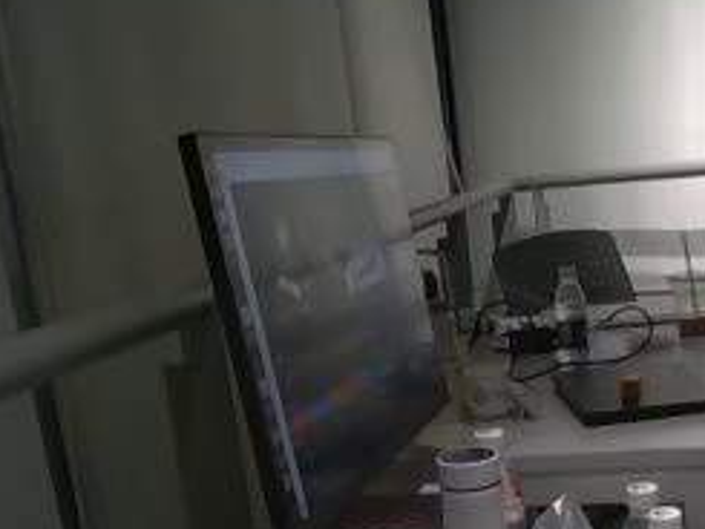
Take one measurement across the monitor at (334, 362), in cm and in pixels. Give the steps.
Physical span ≈ 35.2 cm
Opposite edges: (284, 138), (363, 488)
Span in pixels = √((363 − 284)² + (488 − 138)²) = 359 px
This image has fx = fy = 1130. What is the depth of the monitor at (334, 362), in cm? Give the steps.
Depth = focal length × physical span / span in pixels = 1130 × 35.2 / 359 = 110.8 cm
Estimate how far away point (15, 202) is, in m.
1.24
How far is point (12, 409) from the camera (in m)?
1.22
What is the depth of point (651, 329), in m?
2.15
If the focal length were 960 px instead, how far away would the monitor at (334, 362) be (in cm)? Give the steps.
Depth = focal length × physical span / span in pixels = 960 × 35.2 / 359 = 94.1 cm
